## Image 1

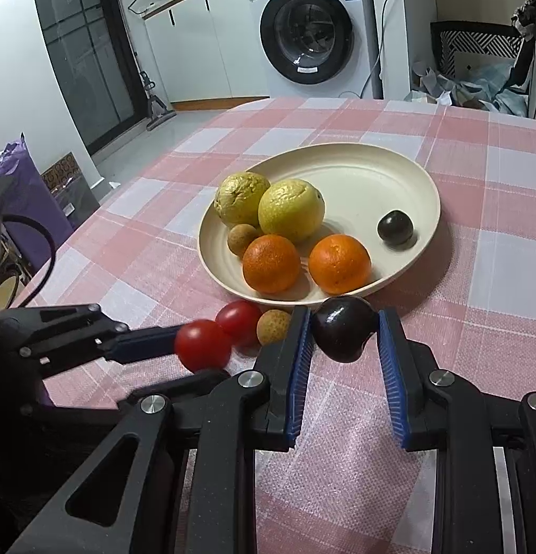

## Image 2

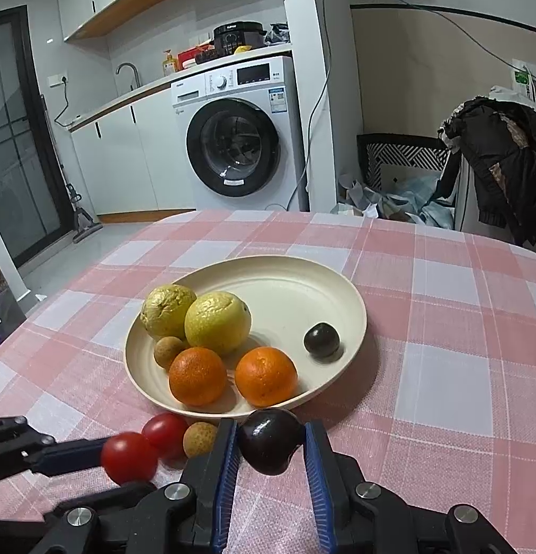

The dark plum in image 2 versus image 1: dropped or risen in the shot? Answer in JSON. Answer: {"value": "dropped"}
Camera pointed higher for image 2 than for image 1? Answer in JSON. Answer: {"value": "yes"}
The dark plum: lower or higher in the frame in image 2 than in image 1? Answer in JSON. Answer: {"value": "lower"}
